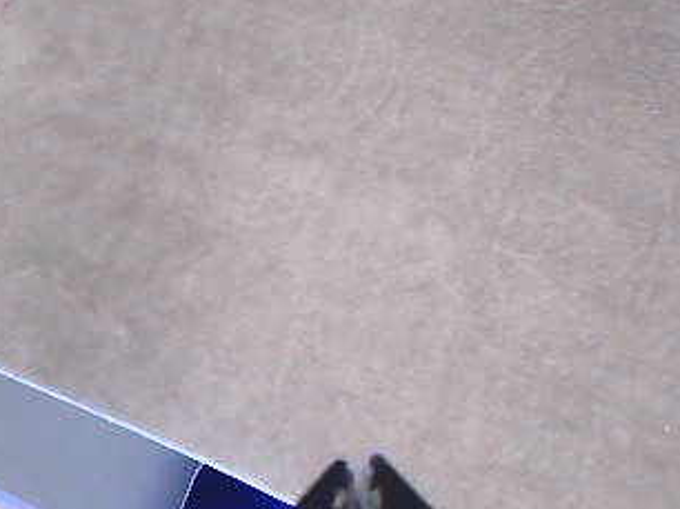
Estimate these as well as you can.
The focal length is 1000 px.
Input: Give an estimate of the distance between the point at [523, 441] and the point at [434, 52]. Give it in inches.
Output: 5.7 inches.
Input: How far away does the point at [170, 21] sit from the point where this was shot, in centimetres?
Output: 41.5 centimetres.
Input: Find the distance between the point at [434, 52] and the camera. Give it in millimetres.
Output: 373 millimetres.
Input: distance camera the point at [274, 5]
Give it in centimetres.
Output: 39.9 centimetres.
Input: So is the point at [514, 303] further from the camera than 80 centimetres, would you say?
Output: No.
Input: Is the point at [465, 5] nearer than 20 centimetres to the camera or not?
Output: No.
